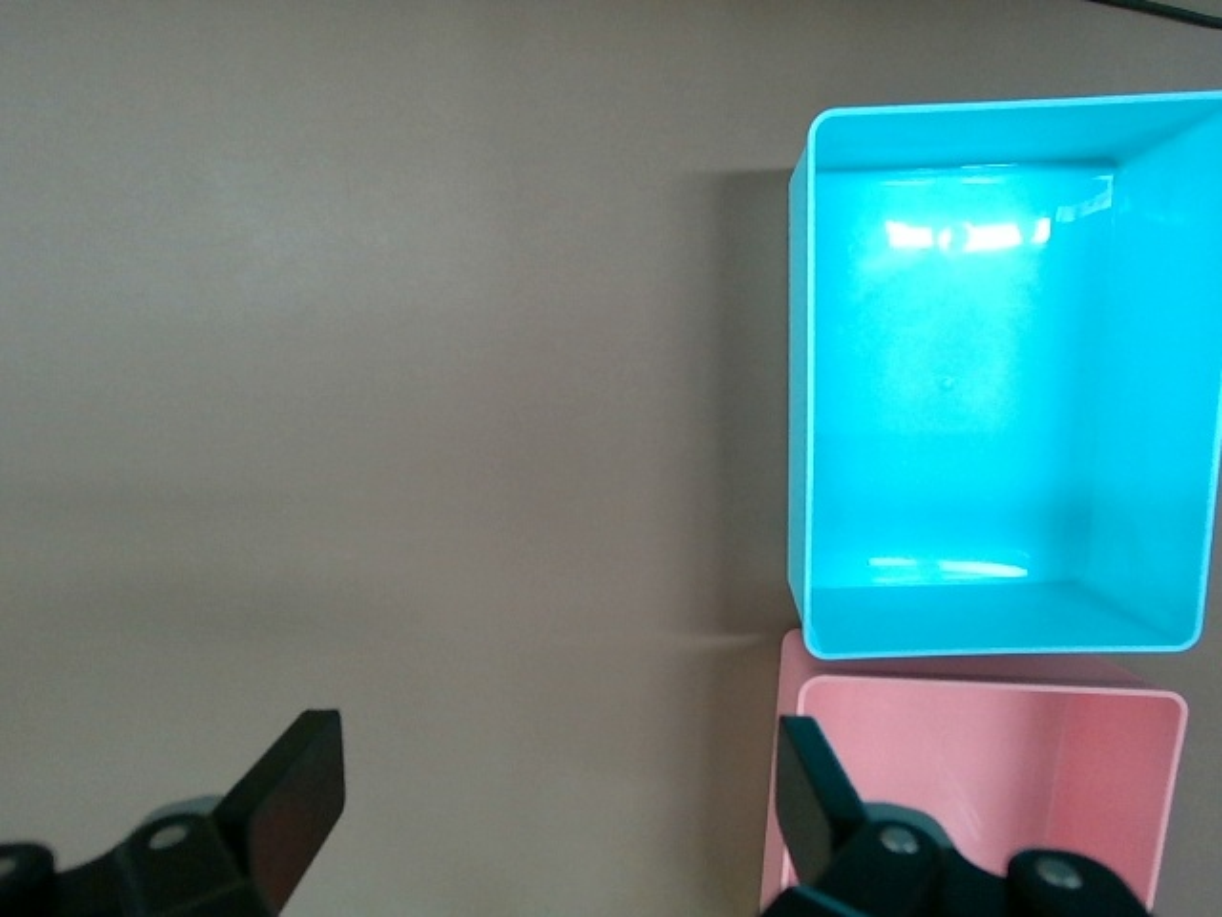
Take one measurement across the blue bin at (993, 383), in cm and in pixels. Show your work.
Actual span ≈ 31.9 cm
Edge pixels: (1005, 102), (1005, 652)
Span in the image = 652 - 102 = 550 px
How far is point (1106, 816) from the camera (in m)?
0.520
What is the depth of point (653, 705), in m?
0.566
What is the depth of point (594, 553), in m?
0.548
